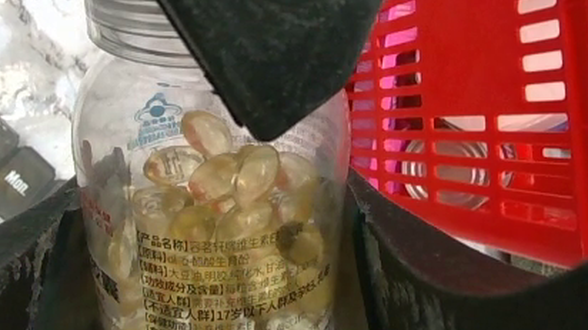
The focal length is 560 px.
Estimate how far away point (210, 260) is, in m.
0.087
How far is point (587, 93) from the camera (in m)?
0.246
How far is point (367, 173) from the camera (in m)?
0.412
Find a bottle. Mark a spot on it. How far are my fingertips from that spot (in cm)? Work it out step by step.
Where the fingertips would meet: at (220, 165), depth ≈ 14.9 cm
Bottle: at (213, 223), depth ≈ 8.5 cm
Forward = object depth - fingertip depth = 8.5 - 14.9 = -6.4 cm
Right of the fingertips ≈ 0.1 cm
Down from the fingertips ≈ 0.0 cm
Total distance = √(forward² + right² + down²) = √((-6.4)² + 0.1² + 0.0²) = 6.4 cm
